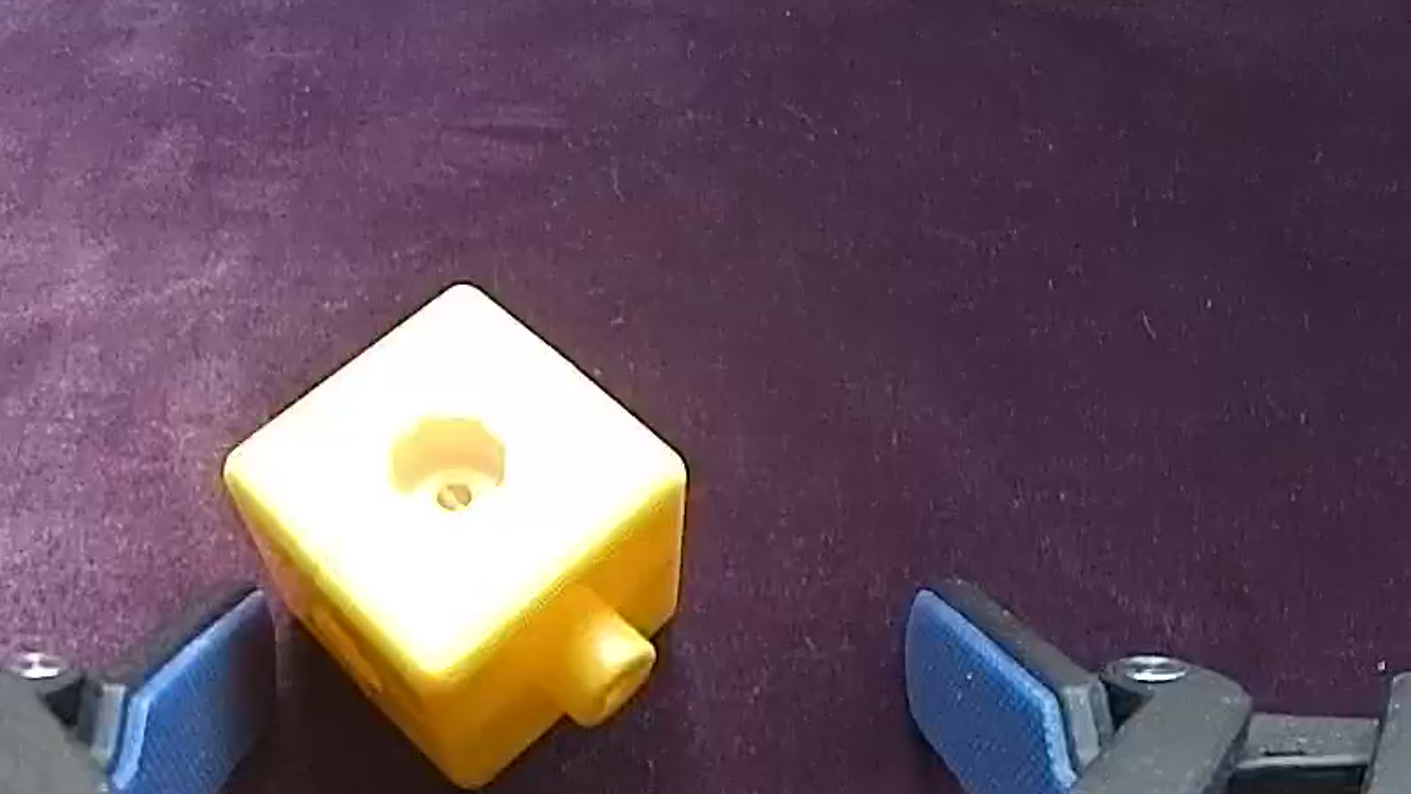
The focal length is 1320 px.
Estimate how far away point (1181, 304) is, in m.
0.190
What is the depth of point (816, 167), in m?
0.209
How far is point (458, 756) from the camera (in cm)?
13.6
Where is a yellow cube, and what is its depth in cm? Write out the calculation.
Pixel: (453, 506)
Edge pixels: (330, 376), (634, 691)
Span in pixels = sqrt((634 - 330)^2 + (691 - 376)^2) = 438 px
True span: about 4.7 cm
Depth = focal length * true span / span in pixels = 1320 * 4.7 / 438 = 14.2 cm
